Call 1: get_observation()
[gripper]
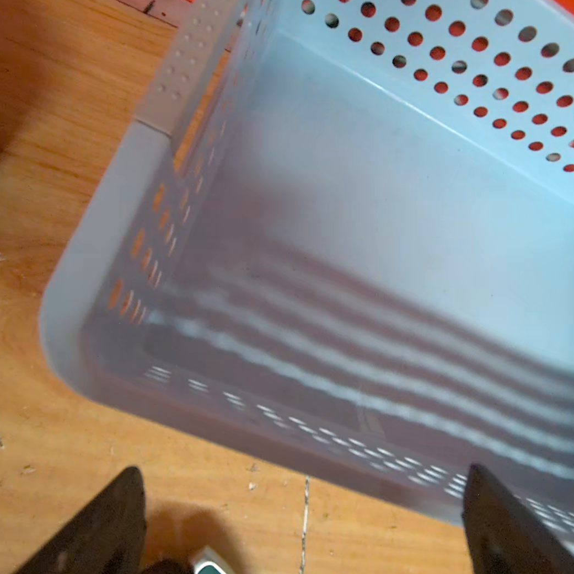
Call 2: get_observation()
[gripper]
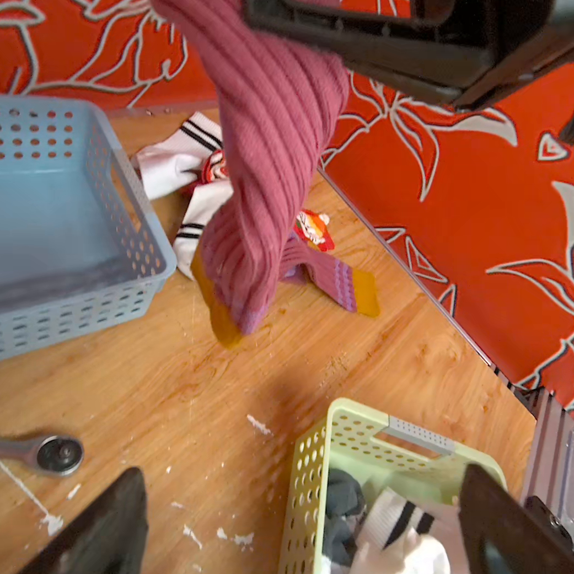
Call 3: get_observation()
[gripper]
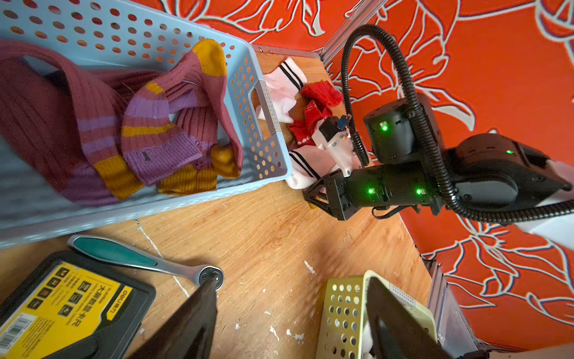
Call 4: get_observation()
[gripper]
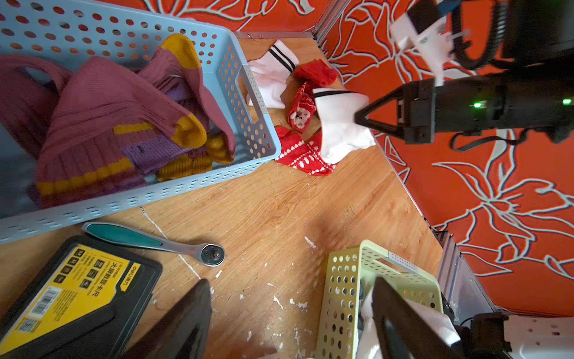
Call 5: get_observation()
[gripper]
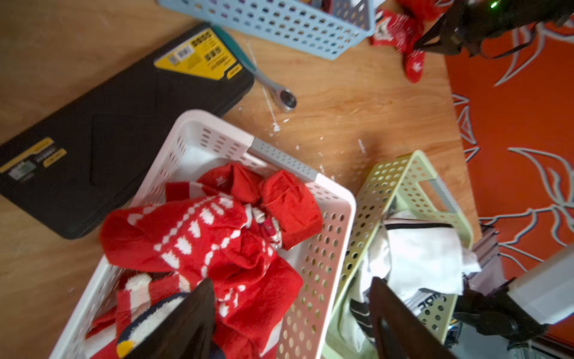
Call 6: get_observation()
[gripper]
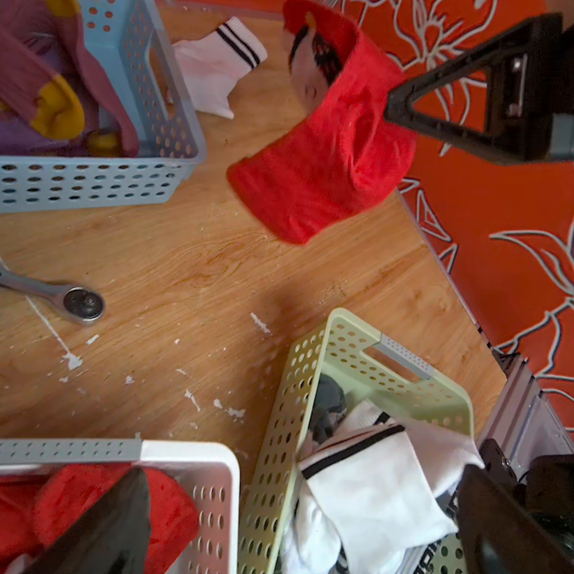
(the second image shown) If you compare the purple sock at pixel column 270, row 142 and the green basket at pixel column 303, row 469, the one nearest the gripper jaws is the purple sock.
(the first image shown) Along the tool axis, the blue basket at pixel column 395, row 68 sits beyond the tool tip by 181 millimeters.
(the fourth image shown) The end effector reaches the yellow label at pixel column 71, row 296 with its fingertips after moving 193 millimeters left, 82 millimeters down and 51 millimeters forward.
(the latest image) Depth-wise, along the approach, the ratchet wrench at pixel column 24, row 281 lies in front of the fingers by 190 millimeters.
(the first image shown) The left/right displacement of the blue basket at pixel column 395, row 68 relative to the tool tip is 55 millimeters right.
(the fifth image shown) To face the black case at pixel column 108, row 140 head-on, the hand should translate 175 millimeters left and 28 millimeters up.
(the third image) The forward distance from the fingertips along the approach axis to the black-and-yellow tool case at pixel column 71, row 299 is 39 millimeters.
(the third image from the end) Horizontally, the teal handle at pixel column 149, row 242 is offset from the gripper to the left.
